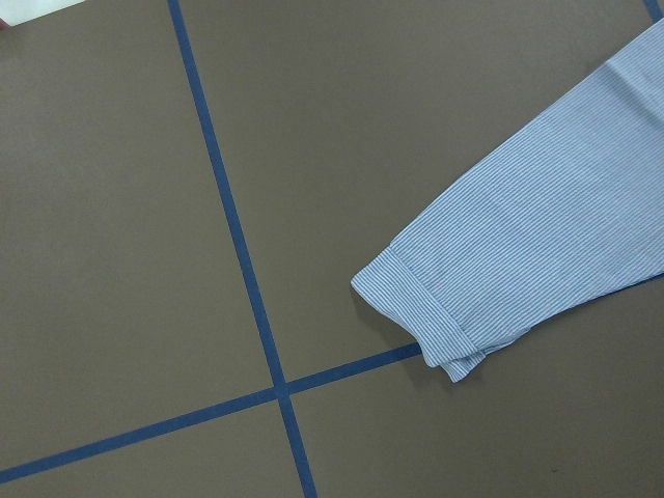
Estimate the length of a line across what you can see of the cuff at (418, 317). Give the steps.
Real span: about 10.7 cm
Endpoints: (367, 264), (463, 364)
Span in pixels = sqrt((463 - 367)^2 + (364 - 264)^2) = 139 px
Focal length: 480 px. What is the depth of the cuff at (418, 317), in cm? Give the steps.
Distance = focal length * real span / span in pixels = 480 * 10.7 / 139 = 36.9 cm
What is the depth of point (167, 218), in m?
0.417
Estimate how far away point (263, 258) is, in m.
0.406
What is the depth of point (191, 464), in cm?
38.5
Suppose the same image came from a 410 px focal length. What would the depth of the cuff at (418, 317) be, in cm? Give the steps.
Distance = focal length * real span / span in pixels = 410 * 10.7 / 139 = 31.6 cm
